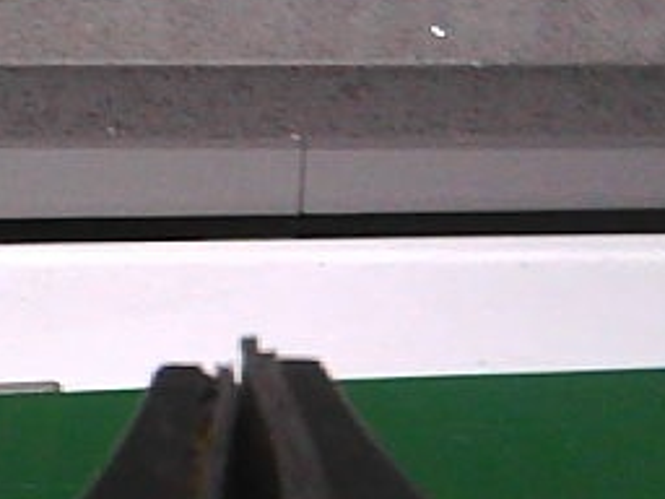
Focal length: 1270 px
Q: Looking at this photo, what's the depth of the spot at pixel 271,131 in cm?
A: 58.2
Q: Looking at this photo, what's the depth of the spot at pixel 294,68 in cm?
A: 56.4
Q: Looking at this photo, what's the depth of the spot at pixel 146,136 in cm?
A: 57.8
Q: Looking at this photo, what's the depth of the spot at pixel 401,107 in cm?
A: 58.1
